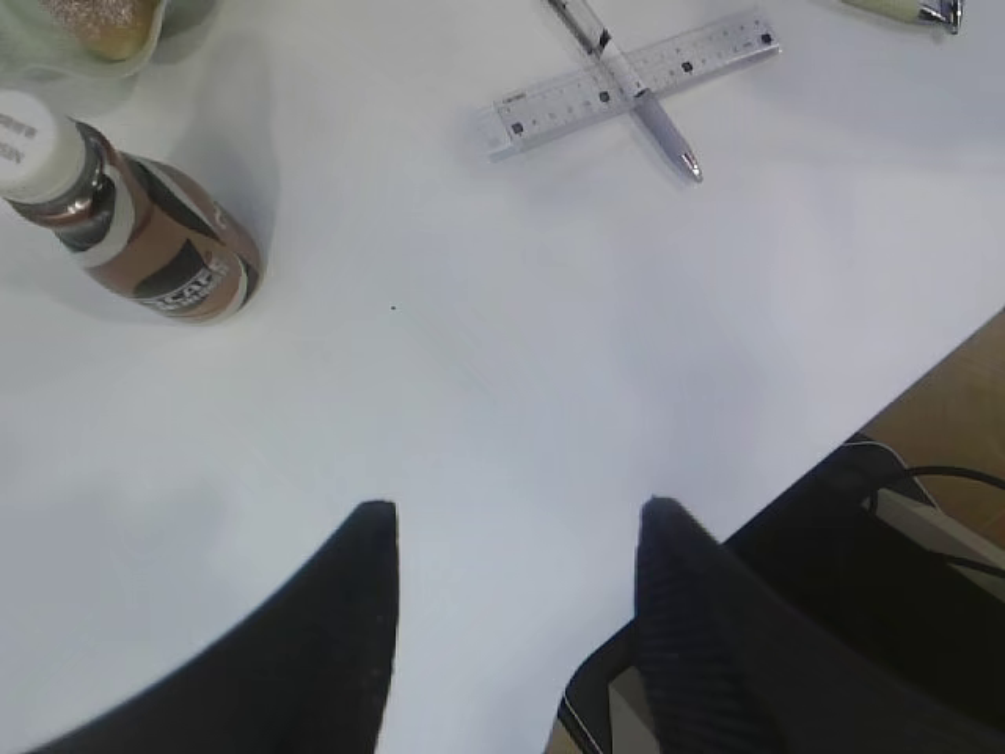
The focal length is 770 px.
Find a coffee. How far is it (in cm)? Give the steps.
Pixel: (149, 236)
Edges: (86, 272), (145, 157)
Size in pixels = sqrt((145 - 86)**2 + (272 - 157)**2) = 129 px
Real size ~ 4.9 cm
Distance from the camera = focal length * real size / size in pixels = 770 * 4.9 / 129 = 29.2 cm
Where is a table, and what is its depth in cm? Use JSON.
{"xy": [518, 362], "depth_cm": 39.0}
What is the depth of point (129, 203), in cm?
27.4
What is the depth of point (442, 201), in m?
0.402
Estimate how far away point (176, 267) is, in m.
0.311
